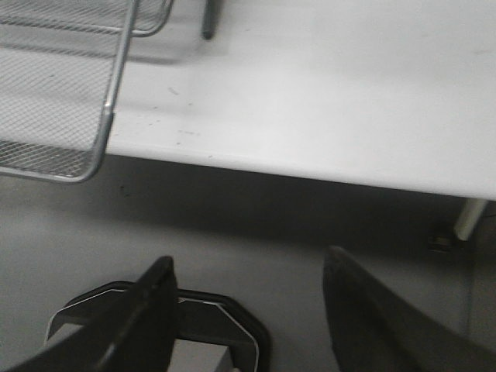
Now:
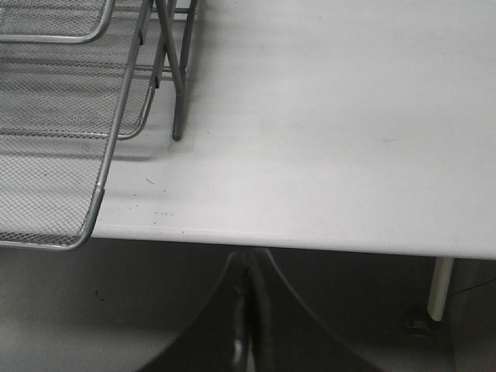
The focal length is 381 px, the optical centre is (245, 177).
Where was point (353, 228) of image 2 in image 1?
[417, 165]
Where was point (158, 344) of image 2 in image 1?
[181, 240]
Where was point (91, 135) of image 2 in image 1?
[101, 28]
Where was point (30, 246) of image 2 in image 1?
[32, 175]
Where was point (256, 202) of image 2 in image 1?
[300, 126]
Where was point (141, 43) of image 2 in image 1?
out of view
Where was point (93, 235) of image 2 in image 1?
[108, 153]
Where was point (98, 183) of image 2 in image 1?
[106, 103]
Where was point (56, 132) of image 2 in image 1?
[59, 23]
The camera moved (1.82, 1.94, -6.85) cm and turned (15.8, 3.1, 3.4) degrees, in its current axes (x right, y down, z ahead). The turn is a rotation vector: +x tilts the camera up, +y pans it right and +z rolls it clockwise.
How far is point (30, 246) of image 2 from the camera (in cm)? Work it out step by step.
Same point in image 1: (32, 175)
Lens distortion: small
Without the rotation = (32, 175) rotated by (-15.8, -3.1, -3.4) degrees = (-3, 299)
Parallax in y = 299 - 246 = 53 px
Pixels from centre = 299 - 177 = 122 px
Depth = (focal length * move down - pixels from centre * move ahead) / parallax = (381 * 1.94 - 122 * (-6.85)) / 53 = (739.14 - (-835.7)) / 53 = 1574.84 / 53 = 29.7 cm
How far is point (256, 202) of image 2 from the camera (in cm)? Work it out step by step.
Same point in image 1: (300, 126)
Lens distortion: small
Without the rotation = (300, 126) rotated by (-15.8, -3.1, -3.4) degrees = (279, 229)
Parallax in y = 229 - 202 = 27 px
Pixels from centre = 229 - 177 = 52 px
Depth = (focal length * move down - pixels from centre * move ahead) / parallax = (381 * 1.94 - 52 * (-6.85)) / 27 = (739.14 - (-356.2)) / 27 = 1095.34 / 27 = 40.6 cm
